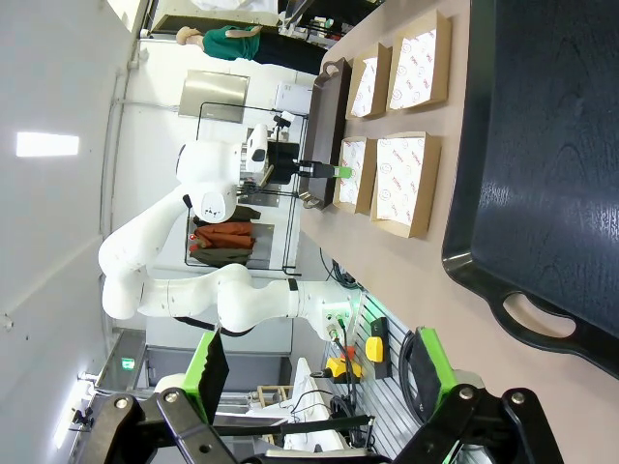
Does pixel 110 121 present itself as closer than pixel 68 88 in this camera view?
No

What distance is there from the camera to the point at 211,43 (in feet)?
8.040

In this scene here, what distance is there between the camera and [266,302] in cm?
97.7

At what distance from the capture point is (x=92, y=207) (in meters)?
3.417

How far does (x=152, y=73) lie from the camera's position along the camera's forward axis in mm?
3845

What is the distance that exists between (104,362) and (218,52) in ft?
13.295

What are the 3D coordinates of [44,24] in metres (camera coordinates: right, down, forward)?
(-1.881, -1.528, 1.588)

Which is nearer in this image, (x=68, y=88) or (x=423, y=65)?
(x=423, y=65)

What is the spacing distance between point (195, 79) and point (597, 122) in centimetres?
457.6

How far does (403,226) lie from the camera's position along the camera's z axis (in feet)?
1.608

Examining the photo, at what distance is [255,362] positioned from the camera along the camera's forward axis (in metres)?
4.775

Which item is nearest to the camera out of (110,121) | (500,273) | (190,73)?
(500,273)

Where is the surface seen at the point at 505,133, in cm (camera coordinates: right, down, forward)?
(20.4, -11.2, 31.6)

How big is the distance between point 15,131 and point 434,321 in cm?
260.6

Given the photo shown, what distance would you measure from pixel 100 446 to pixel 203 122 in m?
4.522

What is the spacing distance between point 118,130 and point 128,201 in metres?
0.922

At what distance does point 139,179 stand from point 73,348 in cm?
223.7

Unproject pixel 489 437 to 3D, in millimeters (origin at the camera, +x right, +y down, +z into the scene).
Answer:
(54, 59, 84)

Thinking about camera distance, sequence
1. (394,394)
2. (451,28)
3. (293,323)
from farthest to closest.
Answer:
(293,323), (394,394), (451,28)

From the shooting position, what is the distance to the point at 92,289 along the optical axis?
3.557m

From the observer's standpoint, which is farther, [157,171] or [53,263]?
[157,171]

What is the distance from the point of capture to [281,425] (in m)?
0.667

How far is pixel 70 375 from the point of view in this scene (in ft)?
9.182
